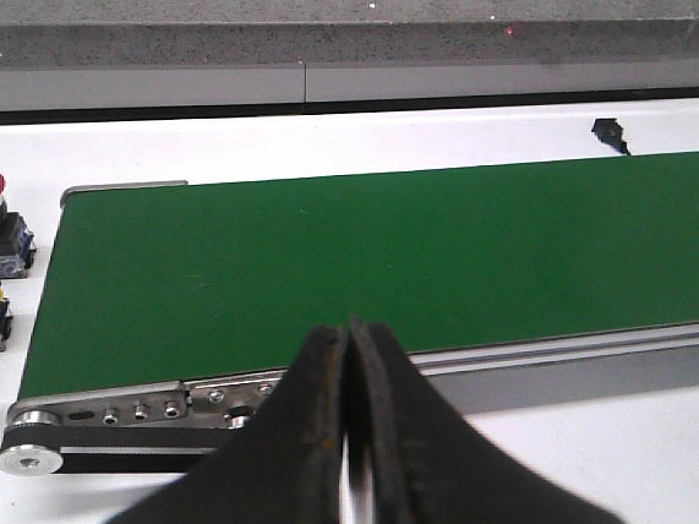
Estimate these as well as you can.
[request] How far is the green belt at pixel (380, 254) from where the picture was taken (metres)?
[reply] 0.367
[request] Which of the spot at (475, 495) and the spot at (621, 213) is at the front, depth-wise?
[reply] spot at (475, 495)
[request] Please determine how far apart the green belt at pixel (380, 254) and the spot at (475, 495) are. Report lengths in metres.
[reply] 0.307
[request] If I'm looking through this camera, how far away is the spot at (271, 249) (metres)?
[reply] 0.365
[request] Measure the spot at (214, 86) to the spot at (672, 333), straight line. Report lengths in metres.
[reply] 0.426
[request] Can you tell if the spot at (214, 86) is closer to the camera than the spot at (672, 333)?
[reply] nope
[request] Depth reading at the spot at (115, 222) (metres)?
[reply] 0.371
[request] Along the viewing direction, how far away is the spot at (567, 10) (metres)?
[reply] 0.563
